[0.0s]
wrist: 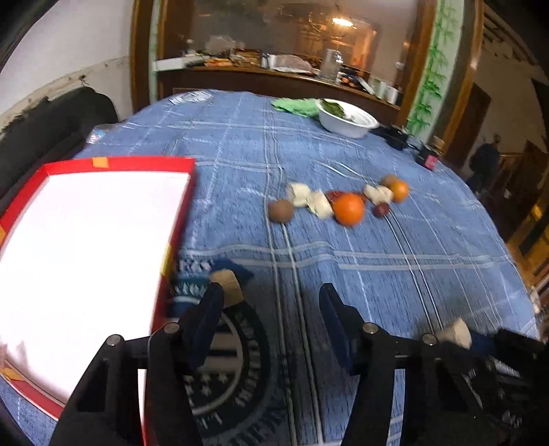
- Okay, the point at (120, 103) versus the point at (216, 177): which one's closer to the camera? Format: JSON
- {"result": "point at (216, 177)"}
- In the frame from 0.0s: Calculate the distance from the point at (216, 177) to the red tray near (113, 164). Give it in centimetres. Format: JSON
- {"result_cm": 12.8}
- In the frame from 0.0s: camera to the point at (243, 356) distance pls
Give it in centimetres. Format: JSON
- {"result_cm": 11.0}
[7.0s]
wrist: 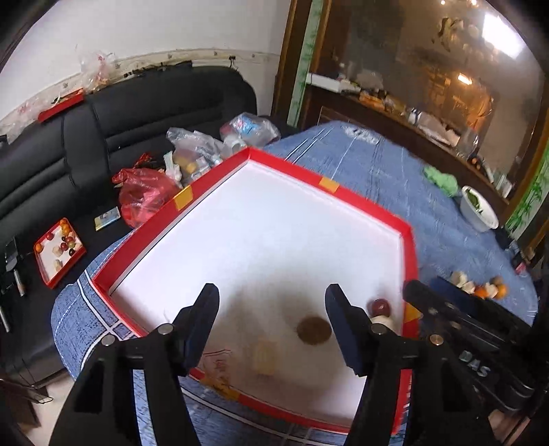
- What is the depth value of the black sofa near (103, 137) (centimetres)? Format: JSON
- {"result_cm": 55.6}
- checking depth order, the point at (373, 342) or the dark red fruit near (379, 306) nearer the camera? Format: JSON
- {"result": "point at (373, 342)"}
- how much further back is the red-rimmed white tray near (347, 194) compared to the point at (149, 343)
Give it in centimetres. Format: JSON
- {"result_cm": 19.1}
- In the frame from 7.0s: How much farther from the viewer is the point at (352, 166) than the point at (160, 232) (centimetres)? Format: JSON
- {"result_cm": 19.7}
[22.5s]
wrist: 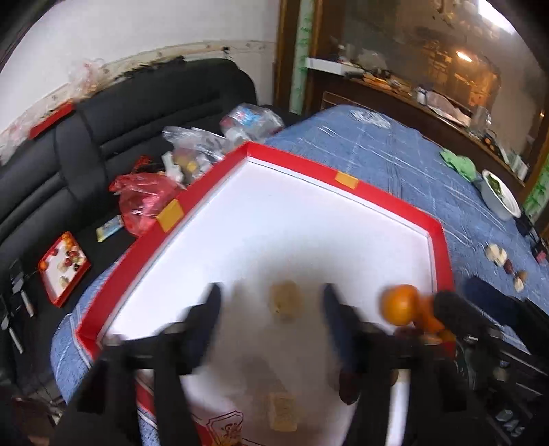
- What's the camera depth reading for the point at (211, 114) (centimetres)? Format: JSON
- {"result_cm": 82.8}
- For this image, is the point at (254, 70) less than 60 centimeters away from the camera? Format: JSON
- {"result": false}
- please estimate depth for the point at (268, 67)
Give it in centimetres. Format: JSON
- {"result_cm": 109.7}
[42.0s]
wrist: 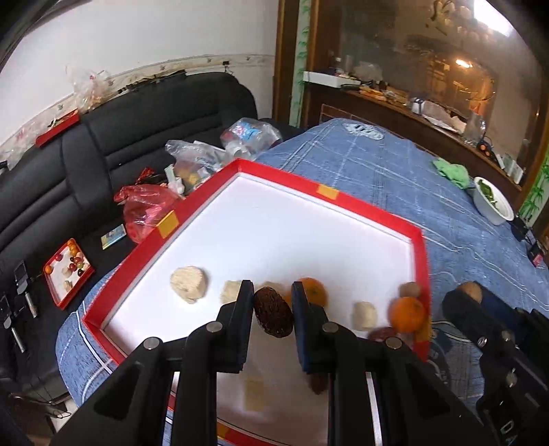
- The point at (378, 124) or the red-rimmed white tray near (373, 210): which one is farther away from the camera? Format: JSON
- {"result": "point at (378, 124)"}
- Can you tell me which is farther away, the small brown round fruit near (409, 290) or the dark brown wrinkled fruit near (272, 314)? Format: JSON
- {"result": "small brown round fruit"}
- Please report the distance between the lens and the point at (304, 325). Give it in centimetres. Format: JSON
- {"result_cm": 8.3}
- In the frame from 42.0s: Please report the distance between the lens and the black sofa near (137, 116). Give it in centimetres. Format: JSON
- {"result_cm": 63.5}
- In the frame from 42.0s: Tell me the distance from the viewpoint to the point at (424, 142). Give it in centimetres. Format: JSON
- {"result_cm": 58.7}
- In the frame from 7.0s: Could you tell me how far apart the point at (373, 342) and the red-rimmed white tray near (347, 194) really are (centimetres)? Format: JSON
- {"result_cm": 21.4}
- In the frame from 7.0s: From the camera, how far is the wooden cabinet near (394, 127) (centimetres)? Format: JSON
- {"result_cm": 67.4}
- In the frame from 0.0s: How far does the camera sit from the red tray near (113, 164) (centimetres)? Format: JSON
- {"result_cm": 18.4}
